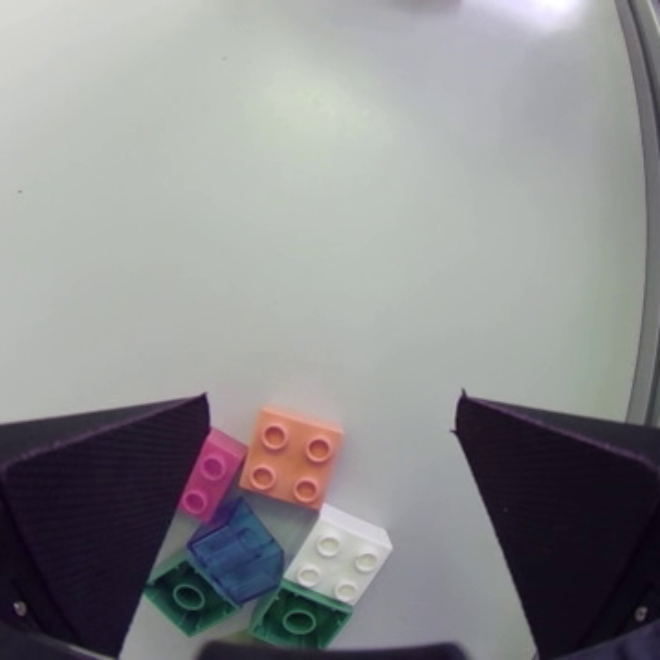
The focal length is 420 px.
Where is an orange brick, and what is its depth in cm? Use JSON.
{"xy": [290, 455], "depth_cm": 14.0}
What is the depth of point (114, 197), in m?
0.171
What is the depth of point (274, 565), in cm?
13.3
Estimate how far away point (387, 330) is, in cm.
16.6
